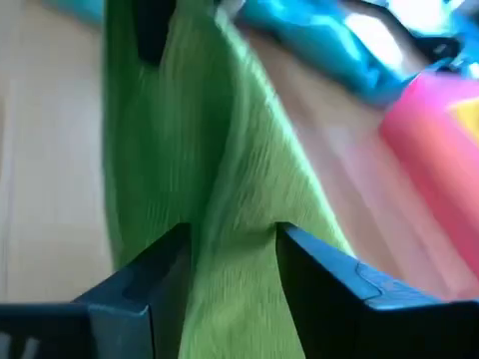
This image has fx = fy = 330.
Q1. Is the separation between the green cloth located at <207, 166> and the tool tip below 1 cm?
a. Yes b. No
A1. b.

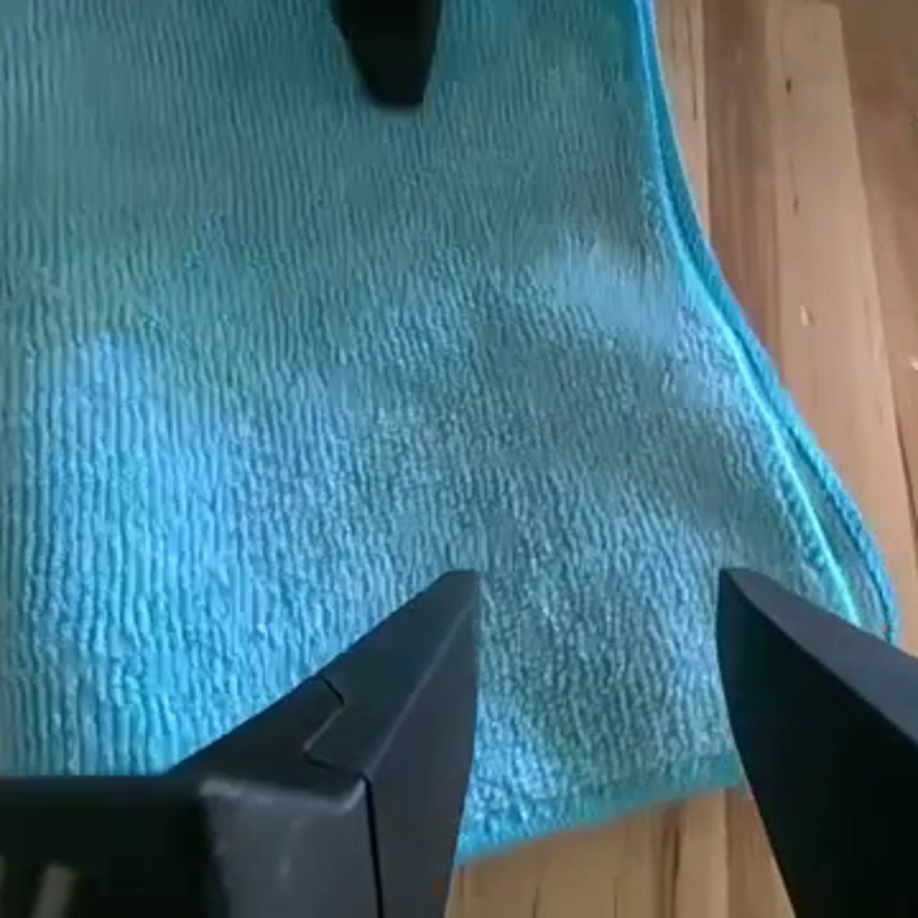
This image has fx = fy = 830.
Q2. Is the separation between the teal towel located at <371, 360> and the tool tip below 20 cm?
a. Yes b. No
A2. a.

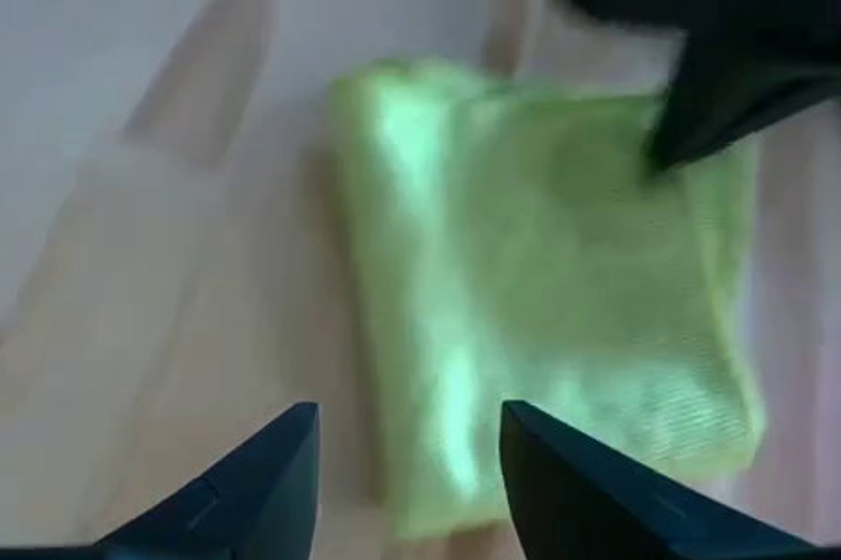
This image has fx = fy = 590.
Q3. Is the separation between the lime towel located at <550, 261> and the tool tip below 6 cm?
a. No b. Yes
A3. a.

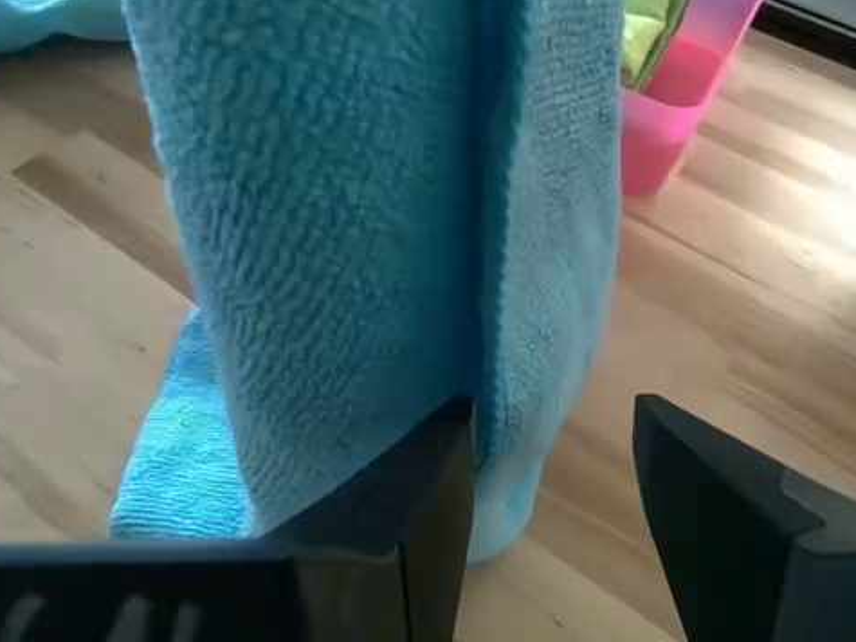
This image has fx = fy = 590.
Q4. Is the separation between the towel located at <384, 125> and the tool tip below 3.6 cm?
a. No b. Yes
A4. a.

